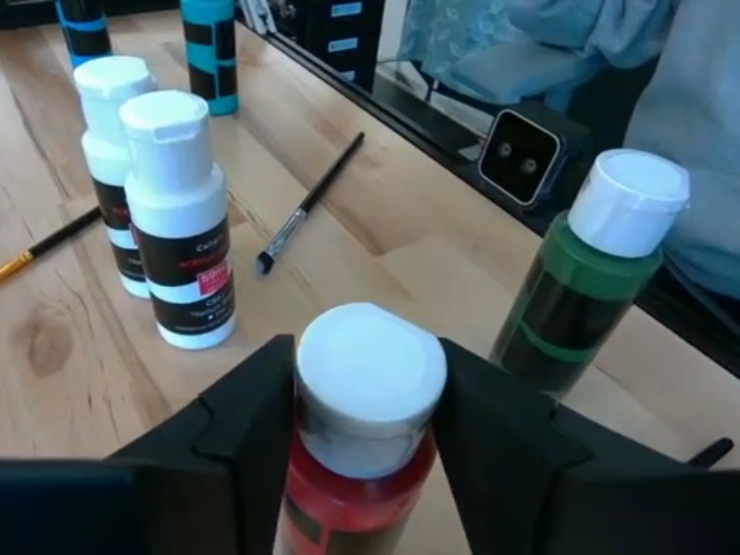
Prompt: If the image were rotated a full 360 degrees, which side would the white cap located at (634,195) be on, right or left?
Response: right

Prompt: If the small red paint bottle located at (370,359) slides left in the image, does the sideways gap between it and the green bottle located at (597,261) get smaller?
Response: no

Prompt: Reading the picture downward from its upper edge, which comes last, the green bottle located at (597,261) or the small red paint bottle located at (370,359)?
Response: the small red paint bottle

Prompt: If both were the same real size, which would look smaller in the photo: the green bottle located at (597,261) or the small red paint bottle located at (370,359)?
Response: the green bottle

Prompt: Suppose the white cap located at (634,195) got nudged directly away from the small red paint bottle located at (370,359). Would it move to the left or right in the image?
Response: right

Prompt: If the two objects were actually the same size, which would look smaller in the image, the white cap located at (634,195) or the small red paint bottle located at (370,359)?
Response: the white cap

